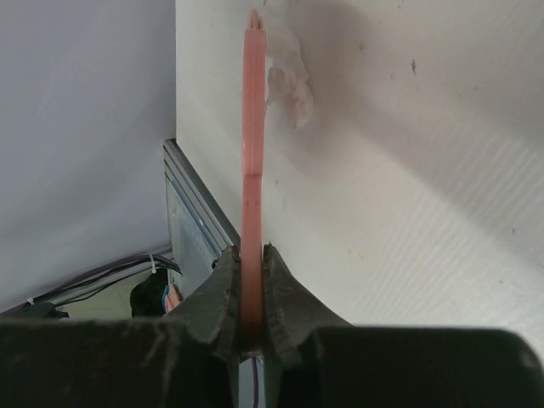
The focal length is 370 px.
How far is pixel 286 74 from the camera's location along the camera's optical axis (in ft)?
0.840

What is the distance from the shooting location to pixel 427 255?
0.209m

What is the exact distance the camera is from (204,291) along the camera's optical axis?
93mm

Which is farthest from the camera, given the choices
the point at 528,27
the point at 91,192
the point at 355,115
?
the point at 91,192

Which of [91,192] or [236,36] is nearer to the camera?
[236,36]

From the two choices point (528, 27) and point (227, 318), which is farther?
point (528, 27)

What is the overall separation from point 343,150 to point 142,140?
396 millimetres

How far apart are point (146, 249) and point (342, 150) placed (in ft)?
2.014

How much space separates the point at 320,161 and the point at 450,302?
0.120m

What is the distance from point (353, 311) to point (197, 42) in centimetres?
29.4

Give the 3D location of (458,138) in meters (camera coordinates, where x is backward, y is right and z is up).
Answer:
(-0.173, 0.086, 0.030)

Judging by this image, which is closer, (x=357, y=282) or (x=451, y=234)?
(x=451, y=234)

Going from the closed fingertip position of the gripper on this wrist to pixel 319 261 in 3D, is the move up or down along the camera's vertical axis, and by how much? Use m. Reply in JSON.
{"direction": "down", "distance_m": 0.028}

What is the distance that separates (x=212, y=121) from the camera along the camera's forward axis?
1.295 feet

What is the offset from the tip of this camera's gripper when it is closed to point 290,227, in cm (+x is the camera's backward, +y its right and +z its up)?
(-17.8, 2.3, -0.2)

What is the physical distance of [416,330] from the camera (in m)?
0.035

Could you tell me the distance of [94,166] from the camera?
53.2 centimetres

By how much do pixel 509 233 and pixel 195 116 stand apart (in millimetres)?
349

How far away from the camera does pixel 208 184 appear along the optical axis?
0.463m

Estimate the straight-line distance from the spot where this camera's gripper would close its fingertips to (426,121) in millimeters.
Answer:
109

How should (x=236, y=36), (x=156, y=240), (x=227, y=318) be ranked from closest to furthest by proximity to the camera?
(x=227, y=318) < (x=236, y=36) < (x=156, y=240)

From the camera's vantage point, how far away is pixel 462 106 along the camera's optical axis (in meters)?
0.166

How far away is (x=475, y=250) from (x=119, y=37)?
41.7 centimetres

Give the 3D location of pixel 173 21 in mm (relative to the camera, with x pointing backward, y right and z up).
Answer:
(-422, -114, 212)

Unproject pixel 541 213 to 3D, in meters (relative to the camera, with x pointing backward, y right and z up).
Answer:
(-0.153, 0.110, -0.004)

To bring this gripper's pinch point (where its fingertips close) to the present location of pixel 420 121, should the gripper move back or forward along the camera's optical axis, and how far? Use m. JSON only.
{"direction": "forward", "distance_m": 0.037}

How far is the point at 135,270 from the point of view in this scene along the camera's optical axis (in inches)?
29.22
